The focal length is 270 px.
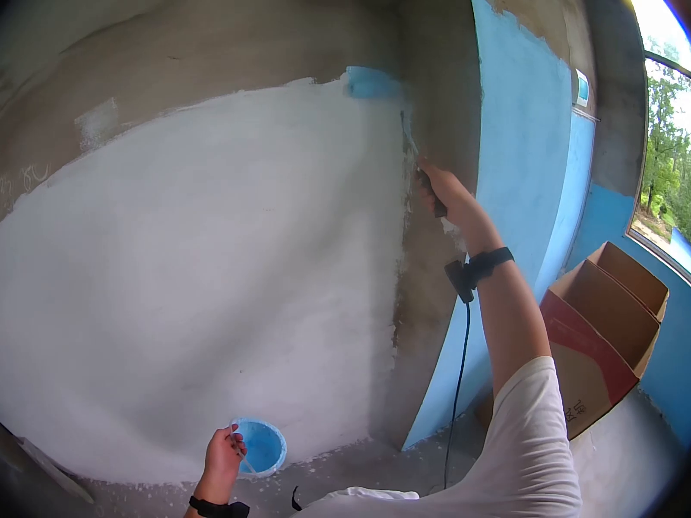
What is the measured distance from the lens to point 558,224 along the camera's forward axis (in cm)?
125.3

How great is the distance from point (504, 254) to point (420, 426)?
108.4 centimetres

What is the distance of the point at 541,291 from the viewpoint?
62.57 inches

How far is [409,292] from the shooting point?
717 mm

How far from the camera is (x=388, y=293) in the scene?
770 mm

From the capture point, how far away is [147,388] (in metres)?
0.579

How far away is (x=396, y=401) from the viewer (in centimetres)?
104.2

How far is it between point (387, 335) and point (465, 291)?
1.755 ft

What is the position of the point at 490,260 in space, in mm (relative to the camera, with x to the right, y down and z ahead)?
(205, 4, 339)

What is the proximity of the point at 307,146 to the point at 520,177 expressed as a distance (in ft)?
1.463

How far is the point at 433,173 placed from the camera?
40.2 cm

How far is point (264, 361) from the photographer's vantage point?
2.329 ft

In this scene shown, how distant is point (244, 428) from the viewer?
0.597 m

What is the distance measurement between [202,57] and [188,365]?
0.725 m

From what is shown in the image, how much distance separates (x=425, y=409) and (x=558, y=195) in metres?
0.898

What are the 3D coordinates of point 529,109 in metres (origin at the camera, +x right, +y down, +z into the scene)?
(0.375, -0.292, 0.375)

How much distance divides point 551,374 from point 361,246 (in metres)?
0.496

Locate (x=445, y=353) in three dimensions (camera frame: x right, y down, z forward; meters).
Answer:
(0.285, 0.268, 0.686)
